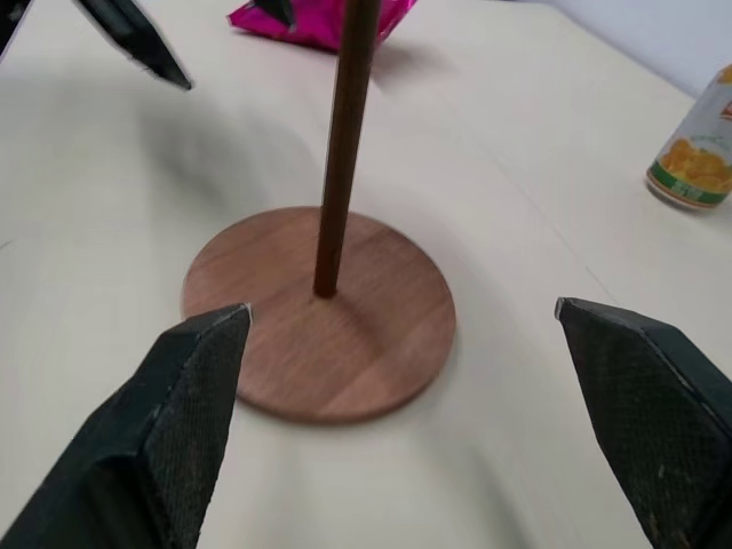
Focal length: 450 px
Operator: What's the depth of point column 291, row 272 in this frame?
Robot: Close to 23.7 centimeters.
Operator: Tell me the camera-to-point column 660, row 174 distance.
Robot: 36.8 centimeters, roughly.
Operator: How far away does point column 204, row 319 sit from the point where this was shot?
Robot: The depth is 8.3 centimeters.
